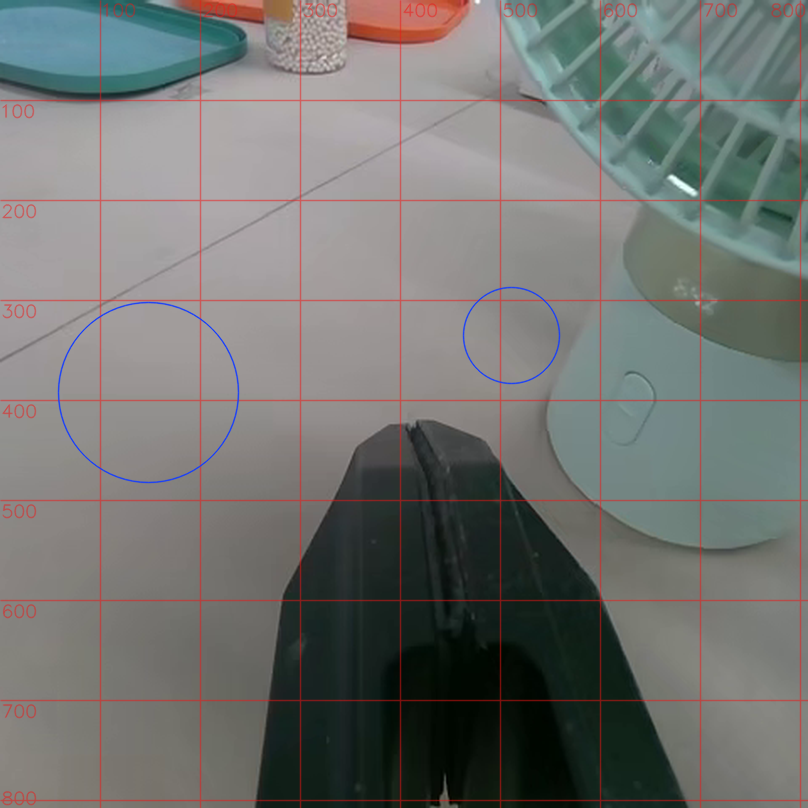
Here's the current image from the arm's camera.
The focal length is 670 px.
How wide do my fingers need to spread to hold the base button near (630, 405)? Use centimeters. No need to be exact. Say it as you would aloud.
one centimetre
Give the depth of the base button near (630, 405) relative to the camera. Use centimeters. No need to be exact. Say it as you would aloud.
seventeen centimetres
